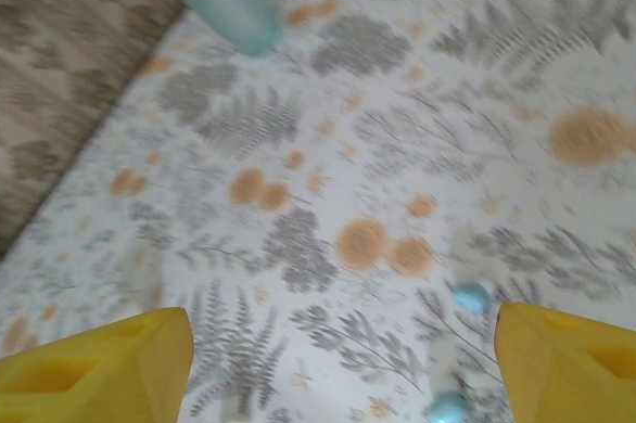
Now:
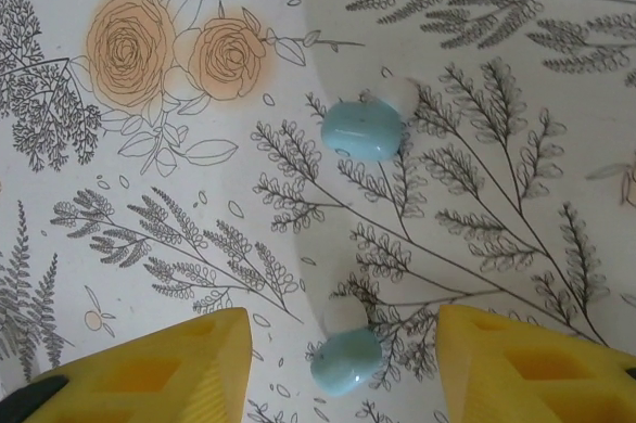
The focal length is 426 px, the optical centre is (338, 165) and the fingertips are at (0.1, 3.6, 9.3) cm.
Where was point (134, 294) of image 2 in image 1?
[328, 367]
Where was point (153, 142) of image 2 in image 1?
[361, 288]
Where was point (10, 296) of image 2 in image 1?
[248, 358]
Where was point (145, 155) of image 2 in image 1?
[355, 293]
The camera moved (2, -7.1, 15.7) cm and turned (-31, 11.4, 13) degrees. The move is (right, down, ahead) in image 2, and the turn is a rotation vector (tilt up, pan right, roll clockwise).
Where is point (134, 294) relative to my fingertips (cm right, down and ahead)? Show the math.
Same point in image 1: (328, 367)
Lens distortion: small
Corrected for the turn = (328, 367) rotated by (31, -11.4, -13) degrees = (263, 132)
Parallax in y = 132 - 294 = -162 px
Pixels from centre = 132 - 165 = -33 px
Depth = (focal length * move down - pixels from centre * move ahead) / parallax = (426 * (-7.1) - (-33) * 15.7) / (-162) = (-3024.6 - (-518.1)) / (-162) = -2506.5 / (-162) = 15.5 cm
Right of the camera = (x - centre x) * depth / focal length = (134 - 338) * 15.5 / 426 = -7.4 cm
Down from the camera = (y - centre y) * depth / focal length = (294 - 165) * 15.5 / 426 = 4.7 cm
From the fingertips = (right, down, depth) - fingertips = (-7.4, 4.7, 15.5) - (0.1, 3.6, 9.3) = (-7.5, 1.1, 6.2) cm
Between the fingers? no
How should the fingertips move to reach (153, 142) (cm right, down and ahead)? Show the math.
Same point in image 1: (361, 288)
Lens distortion: small
Corrected for the turn = (361, 288) rotated by (31, -11.4, -13) degrees = (275, 55)
Parallax in x = 275 - 153 = 122 px
Pixels from centre = 275 - 338 = -63 px
Depth = (focal length * move right - pixels from centre * move ahead) / parallax = (426 * 2 - (-63) * 15.7) / 122 = (852 - (-989.1)) / 122 = 1841.1 / 122 = 15.1 cm
Right of the camera = (x - centre x) * depth / focal length = (153 - 338) * 15.1 / 426 = -6.6 cm
Down from the camera = (y - centre y) * depth / focal length = (142 - 165) * 15.1 / 426 = -0.8 cm
From the fingertips = (right, down, depth) - fingertips = (-6.6, -0.8, 15.1) - (0.1, 3.6, 9.3) = (-6.7, -4.4, 5.8) cm
Between the fingers? no
